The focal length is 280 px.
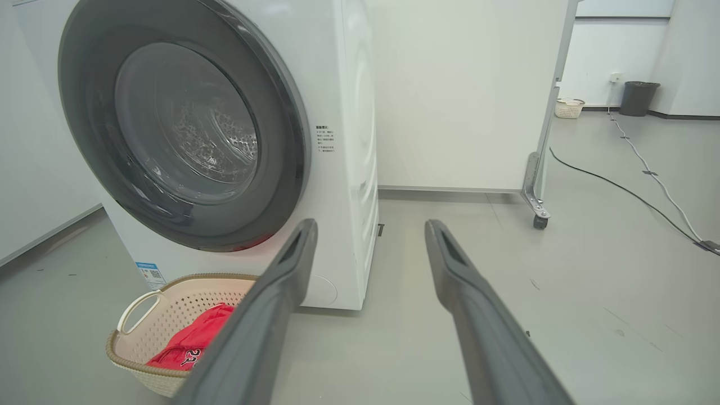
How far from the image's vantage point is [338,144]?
457mm

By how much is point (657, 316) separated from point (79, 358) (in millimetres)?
1314

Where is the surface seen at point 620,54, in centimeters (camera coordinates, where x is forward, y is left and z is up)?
(219.2, -221.5, 143.6)

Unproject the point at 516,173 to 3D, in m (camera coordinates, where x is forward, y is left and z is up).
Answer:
(1.009, -0.582, 0.187)

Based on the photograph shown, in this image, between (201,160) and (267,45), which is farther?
(201,160)

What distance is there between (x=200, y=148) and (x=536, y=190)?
1078mm

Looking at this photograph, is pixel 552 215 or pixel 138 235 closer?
pixel 138 235

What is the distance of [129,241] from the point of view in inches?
25.72

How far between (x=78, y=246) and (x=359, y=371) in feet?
4.013

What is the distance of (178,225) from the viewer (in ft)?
1.682

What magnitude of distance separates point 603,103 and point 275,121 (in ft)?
10.662

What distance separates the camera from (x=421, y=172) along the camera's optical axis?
108.5cm

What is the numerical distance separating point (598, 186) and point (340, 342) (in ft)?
4.129

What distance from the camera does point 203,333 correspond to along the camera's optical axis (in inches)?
20.49

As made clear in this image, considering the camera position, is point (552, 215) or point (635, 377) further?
point (552, 215)

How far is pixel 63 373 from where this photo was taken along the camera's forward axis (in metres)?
0.568

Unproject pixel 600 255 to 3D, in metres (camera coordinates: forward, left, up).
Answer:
(0.773, -0.697, -0.090)

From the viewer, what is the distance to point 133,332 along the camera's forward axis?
0.514 metres

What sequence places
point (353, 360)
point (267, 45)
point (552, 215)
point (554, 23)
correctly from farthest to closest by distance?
point (552, 215)
point (554, 23)
point (353, 360)
point (267, 45)

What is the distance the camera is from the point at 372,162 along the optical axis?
0.835 metres

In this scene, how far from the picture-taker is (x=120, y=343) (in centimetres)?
47.7

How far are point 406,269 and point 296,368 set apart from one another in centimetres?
39.4

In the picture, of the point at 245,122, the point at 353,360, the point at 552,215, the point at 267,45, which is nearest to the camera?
the point at 267,45
